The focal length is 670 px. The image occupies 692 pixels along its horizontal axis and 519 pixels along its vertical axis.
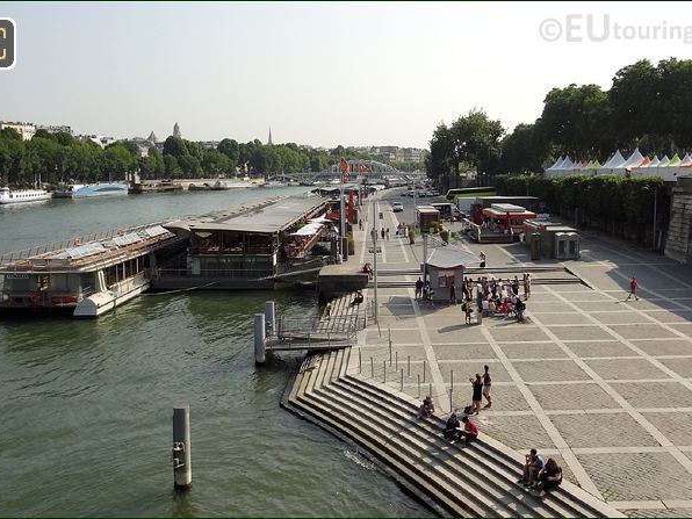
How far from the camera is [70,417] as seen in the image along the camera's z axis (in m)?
25.7

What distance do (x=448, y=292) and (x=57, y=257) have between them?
81.8 feet

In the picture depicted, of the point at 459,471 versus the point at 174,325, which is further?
the point at 174,325

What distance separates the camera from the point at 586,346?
1176 inches

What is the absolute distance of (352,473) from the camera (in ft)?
69.2

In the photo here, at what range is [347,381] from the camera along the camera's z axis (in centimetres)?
2655

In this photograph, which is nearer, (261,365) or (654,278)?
(261,365)

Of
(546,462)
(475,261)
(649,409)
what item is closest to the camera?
(546,462)

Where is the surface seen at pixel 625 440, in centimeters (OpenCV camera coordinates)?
(846, 549, 2036)

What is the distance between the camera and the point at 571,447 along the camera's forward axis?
786 inches

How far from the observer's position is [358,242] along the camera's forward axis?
223 feet

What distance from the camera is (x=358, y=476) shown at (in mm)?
20853

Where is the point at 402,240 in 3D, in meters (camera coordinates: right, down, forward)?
(5.75, -1.90, 68.36)

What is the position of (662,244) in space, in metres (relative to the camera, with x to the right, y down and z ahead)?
(25.25, -1.20, 53.68)

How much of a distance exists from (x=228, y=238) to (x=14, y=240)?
35.2 meters

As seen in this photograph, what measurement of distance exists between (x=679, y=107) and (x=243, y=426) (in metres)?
70.9

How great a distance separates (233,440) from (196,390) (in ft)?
17.4

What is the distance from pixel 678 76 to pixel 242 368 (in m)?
68.8

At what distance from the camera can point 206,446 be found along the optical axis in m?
23.3

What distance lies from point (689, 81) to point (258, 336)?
67.4 m

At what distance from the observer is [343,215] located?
174 ft

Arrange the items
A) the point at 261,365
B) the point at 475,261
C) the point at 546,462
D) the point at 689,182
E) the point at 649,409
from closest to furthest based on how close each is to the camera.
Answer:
the point at 546,462
the point at 649,409
the point at 261,365
the point at 475,261
the point at 689,182

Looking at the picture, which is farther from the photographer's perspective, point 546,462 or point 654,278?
point 654,278
